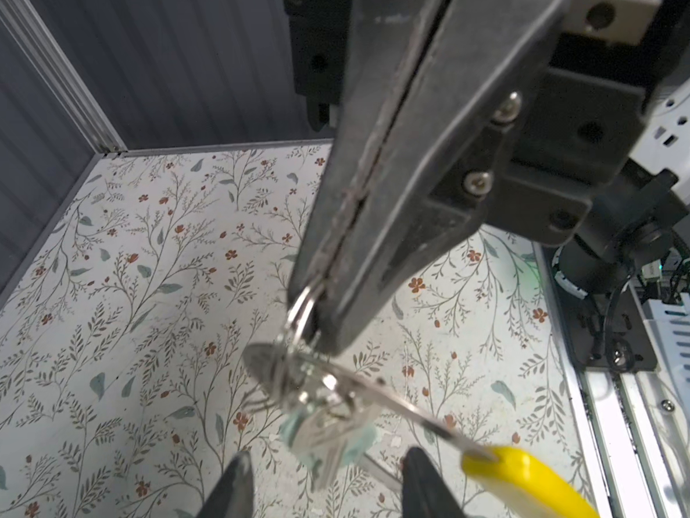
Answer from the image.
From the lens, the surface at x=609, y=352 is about 37.3 cm away.
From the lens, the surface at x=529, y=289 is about 44.4 cm away.
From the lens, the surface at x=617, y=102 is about 9.9 cm away.
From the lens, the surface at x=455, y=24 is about 7.9 cm away.
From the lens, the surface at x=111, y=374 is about 44.9 cm away.
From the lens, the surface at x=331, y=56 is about 12.1 cm away.
